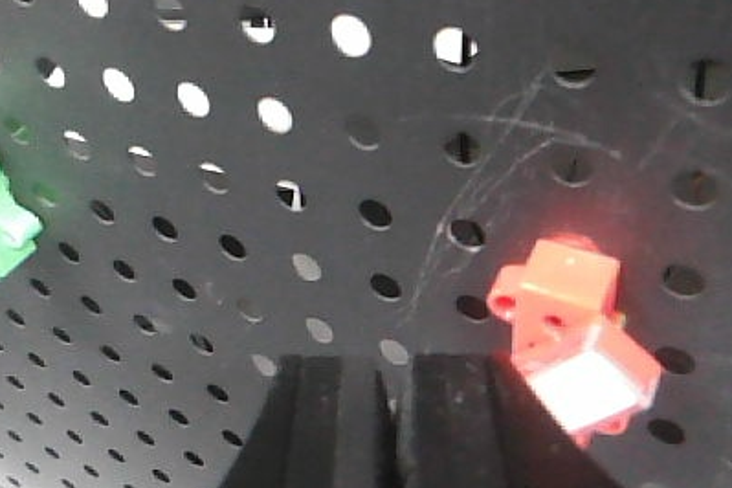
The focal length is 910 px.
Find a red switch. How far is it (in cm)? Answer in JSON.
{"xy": [586, 369], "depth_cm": 13.4}
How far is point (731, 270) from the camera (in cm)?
13.3
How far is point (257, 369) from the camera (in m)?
0.201
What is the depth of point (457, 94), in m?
0.138
